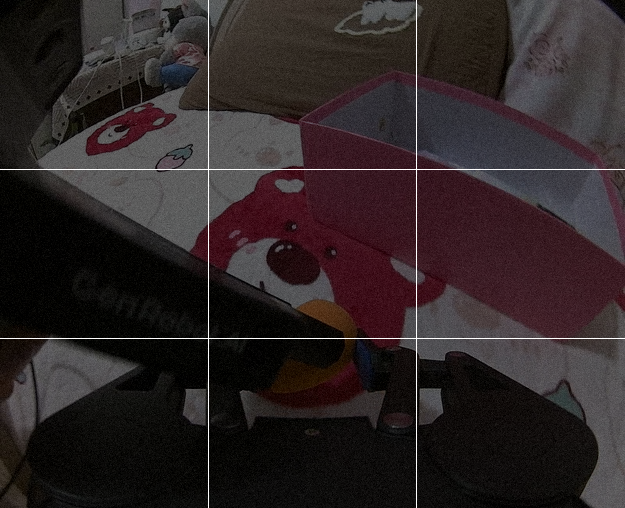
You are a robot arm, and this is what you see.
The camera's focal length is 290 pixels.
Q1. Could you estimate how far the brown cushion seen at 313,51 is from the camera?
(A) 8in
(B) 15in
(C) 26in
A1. B

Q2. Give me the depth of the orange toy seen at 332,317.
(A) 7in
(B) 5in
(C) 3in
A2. B

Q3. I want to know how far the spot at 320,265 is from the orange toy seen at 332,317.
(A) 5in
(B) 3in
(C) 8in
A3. A

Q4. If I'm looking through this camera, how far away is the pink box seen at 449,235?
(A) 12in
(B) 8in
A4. B

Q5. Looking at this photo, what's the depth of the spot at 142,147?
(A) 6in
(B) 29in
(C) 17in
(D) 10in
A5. C

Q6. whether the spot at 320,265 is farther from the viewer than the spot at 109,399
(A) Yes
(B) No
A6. A

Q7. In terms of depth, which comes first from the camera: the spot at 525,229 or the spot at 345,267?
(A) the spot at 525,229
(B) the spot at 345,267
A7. A

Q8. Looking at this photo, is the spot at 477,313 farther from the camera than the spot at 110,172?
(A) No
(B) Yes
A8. A

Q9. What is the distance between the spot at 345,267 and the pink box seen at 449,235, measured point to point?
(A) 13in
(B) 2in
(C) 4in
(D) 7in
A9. C

